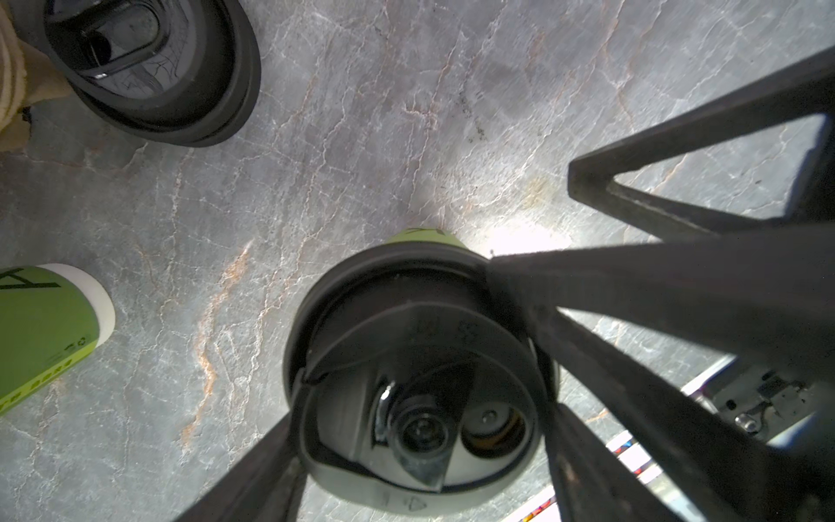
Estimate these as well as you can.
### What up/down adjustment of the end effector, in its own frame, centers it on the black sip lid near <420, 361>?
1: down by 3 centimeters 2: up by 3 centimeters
2

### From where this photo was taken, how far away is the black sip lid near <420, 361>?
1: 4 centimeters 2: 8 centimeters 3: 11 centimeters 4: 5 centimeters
2

